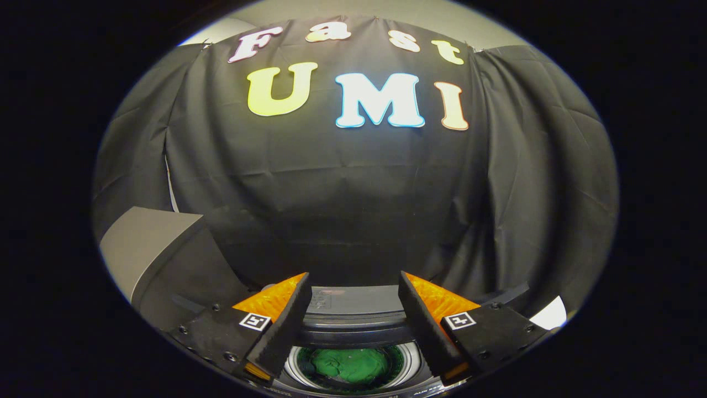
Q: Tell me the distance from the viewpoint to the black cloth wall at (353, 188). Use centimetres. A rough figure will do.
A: about 73 centimetres
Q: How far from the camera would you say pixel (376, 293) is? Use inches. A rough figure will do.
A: about 12 inches
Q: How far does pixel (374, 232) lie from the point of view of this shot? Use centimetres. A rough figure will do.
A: about 81 centimetres
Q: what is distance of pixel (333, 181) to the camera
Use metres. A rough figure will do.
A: about 0.71 metres
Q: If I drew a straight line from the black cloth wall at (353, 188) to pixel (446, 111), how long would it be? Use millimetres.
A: about 590 millimetres
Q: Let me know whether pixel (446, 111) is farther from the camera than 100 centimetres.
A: no
